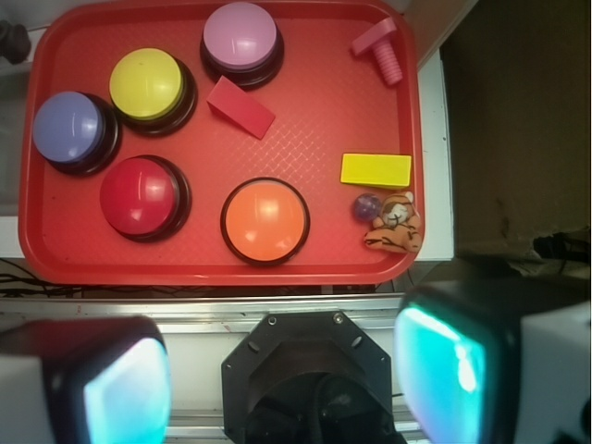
- Locate a ball with one point. It may not be in the frame, in which case answer "None".
- (368, 206)
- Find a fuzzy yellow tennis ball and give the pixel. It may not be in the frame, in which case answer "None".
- None
